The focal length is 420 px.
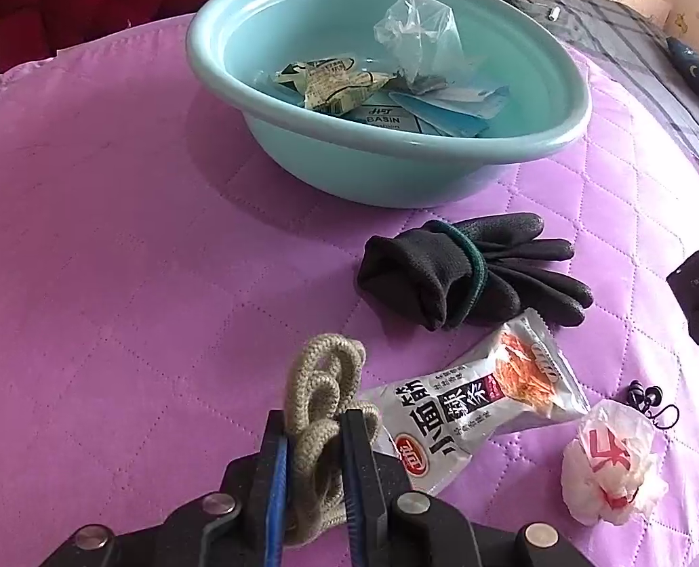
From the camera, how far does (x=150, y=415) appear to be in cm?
19.5

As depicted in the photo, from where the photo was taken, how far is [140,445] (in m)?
0.186

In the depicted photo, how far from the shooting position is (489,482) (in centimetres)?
20.0

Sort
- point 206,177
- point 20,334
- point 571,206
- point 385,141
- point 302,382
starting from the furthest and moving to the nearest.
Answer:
point 571,206 → point 206,177 → point 20,334 → point 385,141 → point 302,382

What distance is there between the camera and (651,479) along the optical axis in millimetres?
174

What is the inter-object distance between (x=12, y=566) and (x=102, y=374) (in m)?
0.136

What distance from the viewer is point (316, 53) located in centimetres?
33.0

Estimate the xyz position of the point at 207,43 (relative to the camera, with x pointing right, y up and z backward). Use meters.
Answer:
(-0.081, 0.147, -0.210)

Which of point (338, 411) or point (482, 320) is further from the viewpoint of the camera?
point (482, 320)

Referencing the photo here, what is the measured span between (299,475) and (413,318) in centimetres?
12.0

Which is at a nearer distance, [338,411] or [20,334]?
[338,411]

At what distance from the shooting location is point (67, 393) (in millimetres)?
191

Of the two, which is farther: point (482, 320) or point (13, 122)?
point (13, 122)

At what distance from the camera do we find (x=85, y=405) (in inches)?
7.49

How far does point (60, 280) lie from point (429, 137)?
234 mm

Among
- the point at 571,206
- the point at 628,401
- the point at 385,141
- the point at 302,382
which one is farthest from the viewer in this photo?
the point at 571,206

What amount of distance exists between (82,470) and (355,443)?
0.173m

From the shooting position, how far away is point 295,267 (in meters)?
0.249

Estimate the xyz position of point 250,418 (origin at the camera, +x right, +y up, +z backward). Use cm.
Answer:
(-5.1, -7.0, -20.3)

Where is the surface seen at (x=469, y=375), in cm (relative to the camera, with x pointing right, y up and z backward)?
(6.1, -4.5, -19.9)

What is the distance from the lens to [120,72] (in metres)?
0.331

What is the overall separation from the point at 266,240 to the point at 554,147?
0.580ft

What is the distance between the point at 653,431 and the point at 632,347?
0.290ft
